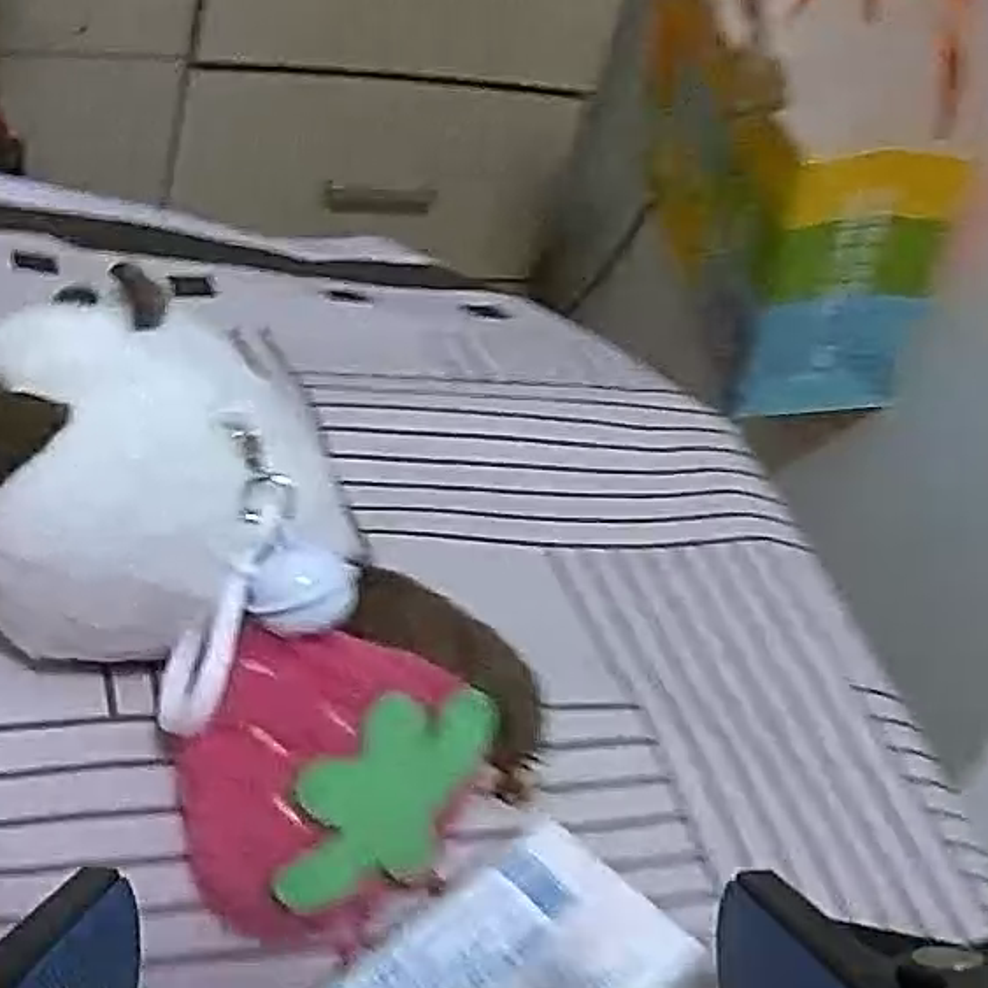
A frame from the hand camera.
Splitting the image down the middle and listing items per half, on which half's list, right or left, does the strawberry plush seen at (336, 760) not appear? right
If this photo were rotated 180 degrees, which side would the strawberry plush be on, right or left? right
